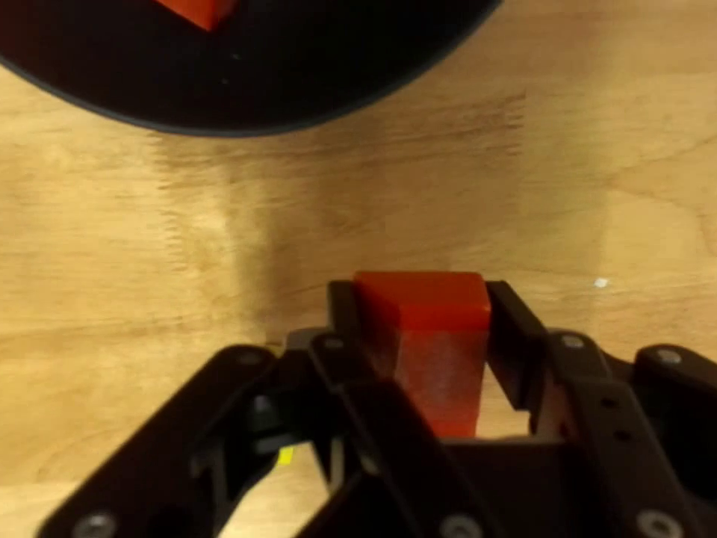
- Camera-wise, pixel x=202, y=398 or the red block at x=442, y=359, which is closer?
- pixel x=202, y=398
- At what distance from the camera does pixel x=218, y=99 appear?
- approximately 15.3 centimeters
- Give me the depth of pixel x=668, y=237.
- approximately 22.5 centimeters
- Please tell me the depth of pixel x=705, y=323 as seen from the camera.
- approximately 24.0 centimeters
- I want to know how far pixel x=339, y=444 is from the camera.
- approximately 10.2 centimeters
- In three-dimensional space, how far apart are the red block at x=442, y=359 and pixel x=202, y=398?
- approximately 6.6 centimeters
